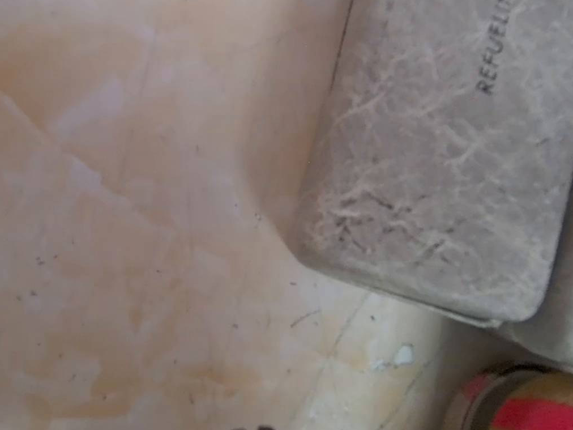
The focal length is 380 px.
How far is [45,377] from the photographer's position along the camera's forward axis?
0.333ft

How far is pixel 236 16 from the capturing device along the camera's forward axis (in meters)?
0.123

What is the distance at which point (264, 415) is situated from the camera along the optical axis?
0.379ft

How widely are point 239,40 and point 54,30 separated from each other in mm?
55

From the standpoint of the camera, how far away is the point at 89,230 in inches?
4.23

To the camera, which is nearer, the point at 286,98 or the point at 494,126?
the point at 494,126

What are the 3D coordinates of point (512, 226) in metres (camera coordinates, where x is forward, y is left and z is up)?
(0.103, -0.056, -0.003)

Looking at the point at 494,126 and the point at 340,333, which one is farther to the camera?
the point at 340,333

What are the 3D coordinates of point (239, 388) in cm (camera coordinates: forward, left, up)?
(11.4, 1.5, -5.0)

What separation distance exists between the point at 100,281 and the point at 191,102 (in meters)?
0.058

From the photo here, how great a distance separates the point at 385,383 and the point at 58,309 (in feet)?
0.341

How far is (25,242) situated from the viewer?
0.338 ft

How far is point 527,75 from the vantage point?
106 mm

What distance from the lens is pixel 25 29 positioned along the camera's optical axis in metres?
0.107

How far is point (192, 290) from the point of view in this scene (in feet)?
0.371

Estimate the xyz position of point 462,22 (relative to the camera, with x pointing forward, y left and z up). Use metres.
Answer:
(0.102, -0.043, 0.044)

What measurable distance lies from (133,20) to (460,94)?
0.311 ft

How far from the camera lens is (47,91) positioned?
0.352ft

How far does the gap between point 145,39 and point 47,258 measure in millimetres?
68

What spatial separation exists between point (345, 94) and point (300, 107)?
0.102 feet
